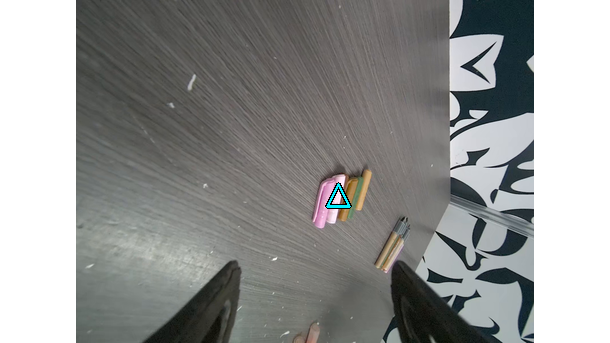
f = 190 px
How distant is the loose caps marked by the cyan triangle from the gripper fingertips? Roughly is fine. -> approximately 14 cm
